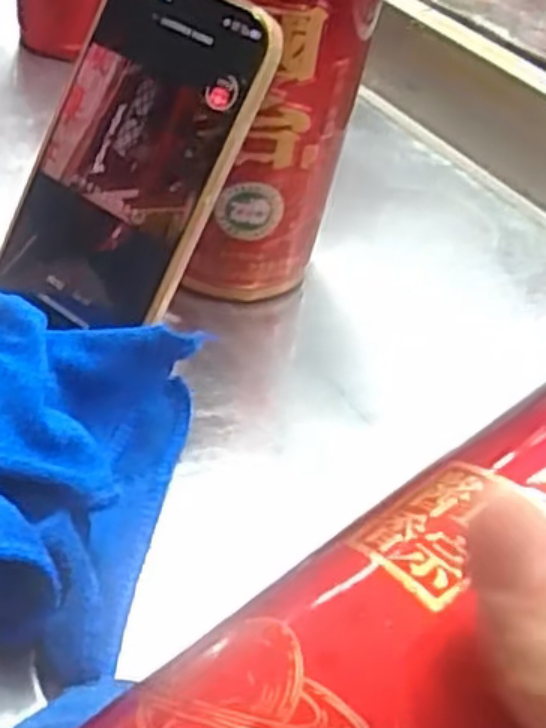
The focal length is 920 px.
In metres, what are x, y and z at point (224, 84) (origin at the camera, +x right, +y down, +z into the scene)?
(-0.017, -0.096, 0.311)

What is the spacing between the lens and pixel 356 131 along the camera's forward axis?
0.54 m

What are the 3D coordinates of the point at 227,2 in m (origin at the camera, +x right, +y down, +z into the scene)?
(-0.016, -0.125, 0.311)

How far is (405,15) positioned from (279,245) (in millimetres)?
282

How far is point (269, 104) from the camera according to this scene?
0.34 metres

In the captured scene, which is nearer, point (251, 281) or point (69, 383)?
point (69, 383)

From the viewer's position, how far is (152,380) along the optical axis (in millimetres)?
335

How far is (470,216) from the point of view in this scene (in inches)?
19.48

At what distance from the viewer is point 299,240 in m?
0.40

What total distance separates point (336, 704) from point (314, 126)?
0.25 m

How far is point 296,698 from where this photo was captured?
0.504 feet

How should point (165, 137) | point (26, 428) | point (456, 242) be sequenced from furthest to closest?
point (456, 242)
point (165, 137)
point (26, 428)

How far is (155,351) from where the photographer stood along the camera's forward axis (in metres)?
0.33

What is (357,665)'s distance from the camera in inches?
6.11

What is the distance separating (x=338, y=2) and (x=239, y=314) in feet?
0.47

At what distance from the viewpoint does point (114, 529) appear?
0.31 m

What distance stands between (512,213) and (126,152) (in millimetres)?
256

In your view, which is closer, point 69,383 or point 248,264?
point 69,383

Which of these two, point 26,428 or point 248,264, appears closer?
point 26,428

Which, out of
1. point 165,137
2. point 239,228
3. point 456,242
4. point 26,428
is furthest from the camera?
point 456,242

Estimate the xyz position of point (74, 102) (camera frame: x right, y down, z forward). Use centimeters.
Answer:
(-7.6, -9.9, 34.1)
